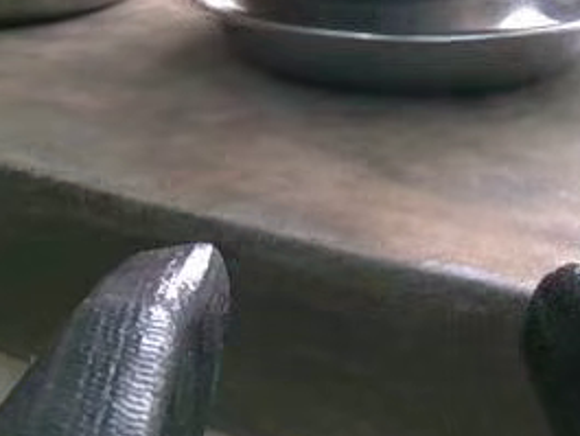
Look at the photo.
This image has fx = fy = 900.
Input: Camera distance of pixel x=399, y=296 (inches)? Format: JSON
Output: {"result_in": 8.5}
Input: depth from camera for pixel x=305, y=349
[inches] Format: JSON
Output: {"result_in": 9.4}
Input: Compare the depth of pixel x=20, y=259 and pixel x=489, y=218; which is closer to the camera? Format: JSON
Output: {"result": "pixel x=489, y=218"}
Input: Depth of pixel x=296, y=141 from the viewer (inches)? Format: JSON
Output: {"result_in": 11.1}
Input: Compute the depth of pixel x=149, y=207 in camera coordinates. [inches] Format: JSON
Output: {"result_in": 9.7}
